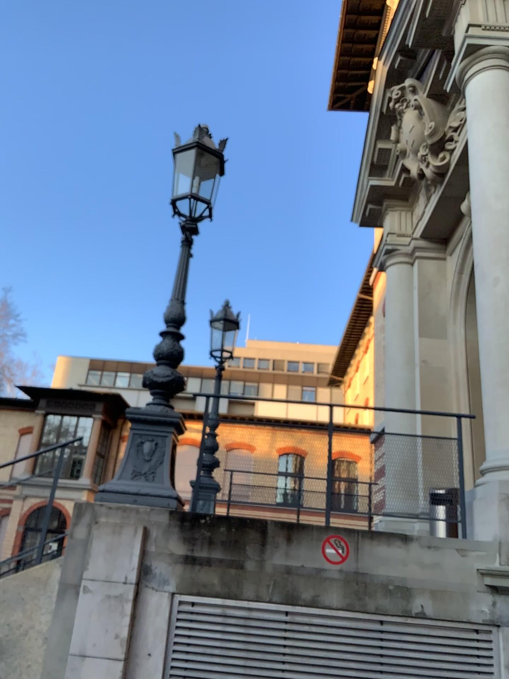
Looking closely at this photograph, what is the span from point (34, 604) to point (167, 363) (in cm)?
206

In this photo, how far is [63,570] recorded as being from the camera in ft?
13.1

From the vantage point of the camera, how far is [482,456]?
4.73 m

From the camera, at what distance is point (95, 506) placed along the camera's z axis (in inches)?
165

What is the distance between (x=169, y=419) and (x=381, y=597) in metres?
2.09

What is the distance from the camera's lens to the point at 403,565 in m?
4.05

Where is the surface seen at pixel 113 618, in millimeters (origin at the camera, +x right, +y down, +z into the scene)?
(-945, 1934, 3848)

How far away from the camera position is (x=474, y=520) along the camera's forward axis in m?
4.24

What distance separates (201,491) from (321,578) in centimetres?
118

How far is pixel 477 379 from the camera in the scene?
16.0ft

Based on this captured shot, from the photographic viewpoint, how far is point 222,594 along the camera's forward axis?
3.99 metres

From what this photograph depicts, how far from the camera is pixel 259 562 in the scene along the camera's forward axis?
405cm

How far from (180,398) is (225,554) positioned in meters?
1.42

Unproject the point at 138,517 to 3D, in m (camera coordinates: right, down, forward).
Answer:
(-0.85, 1.35, 4.16)

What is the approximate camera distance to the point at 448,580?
3992 mm

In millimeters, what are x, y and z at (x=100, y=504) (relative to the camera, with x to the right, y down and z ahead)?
(-1135, 1274, 4219)
